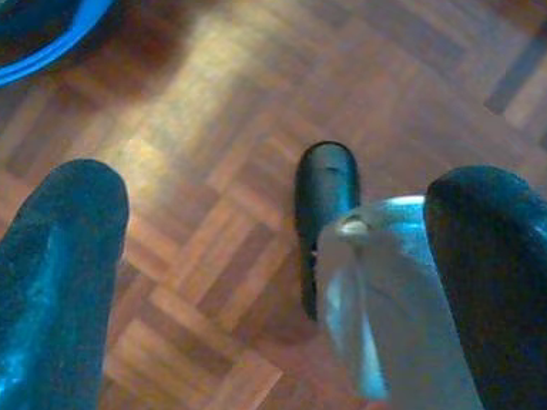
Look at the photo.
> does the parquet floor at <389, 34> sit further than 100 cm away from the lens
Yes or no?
no
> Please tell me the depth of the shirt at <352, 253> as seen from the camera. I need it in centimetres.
not in the image
